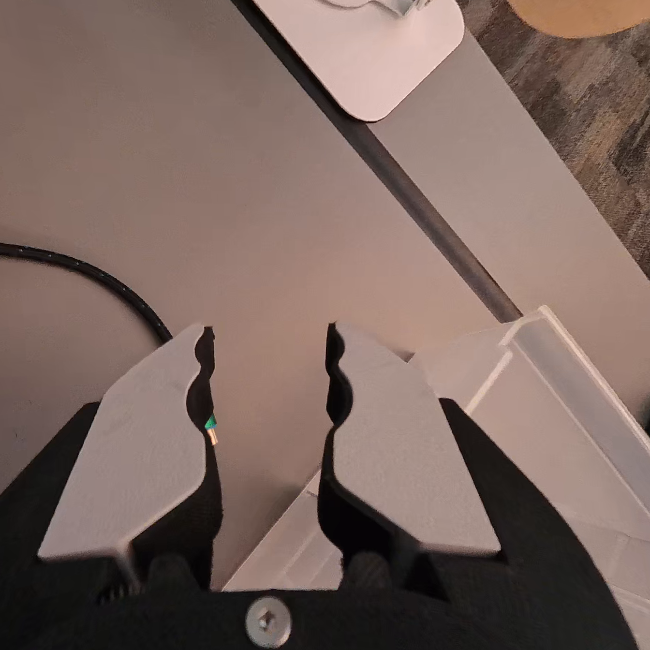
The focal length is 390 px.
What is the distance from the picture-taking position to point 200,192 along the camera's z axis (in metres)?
0.250

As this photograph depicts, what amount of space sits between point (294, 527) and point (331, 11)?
365mm

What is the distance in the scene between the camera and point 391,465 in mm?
77

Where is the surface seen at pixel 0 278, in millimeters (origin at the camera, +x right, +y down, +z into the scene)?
(-176, -25, 191)

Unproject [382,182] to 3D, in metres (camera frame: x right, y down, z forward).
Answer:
(0.041, -0.108, 0.317)

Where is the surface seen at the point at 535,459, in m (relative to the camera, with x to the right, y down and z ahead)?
(0.154, 0.103, 0.309)

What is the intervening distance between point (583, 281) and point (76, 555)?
453 millimetres

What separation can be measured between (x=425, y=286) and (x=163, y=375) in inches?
10.13

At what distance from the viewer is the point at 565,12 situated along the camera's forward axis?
0.206 m

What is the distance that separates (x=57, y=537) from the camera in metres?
0.056

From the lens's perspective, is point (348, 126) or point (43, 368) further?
point (348, 126)

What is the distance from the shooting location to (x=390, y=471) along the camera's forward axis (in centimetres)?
7.6

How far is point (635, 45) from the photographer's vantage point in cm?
196.2

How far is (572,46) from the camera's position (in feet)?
5.762

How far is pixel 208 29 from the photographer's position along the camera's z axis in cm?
26.9

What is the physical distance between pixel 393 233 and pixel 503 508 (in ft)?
0.867

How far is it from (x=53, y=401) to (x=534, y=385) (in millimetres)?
283

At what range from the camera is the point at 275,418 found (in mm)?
250

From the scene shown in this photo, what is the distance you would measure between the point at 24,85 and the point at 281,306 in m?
0.196
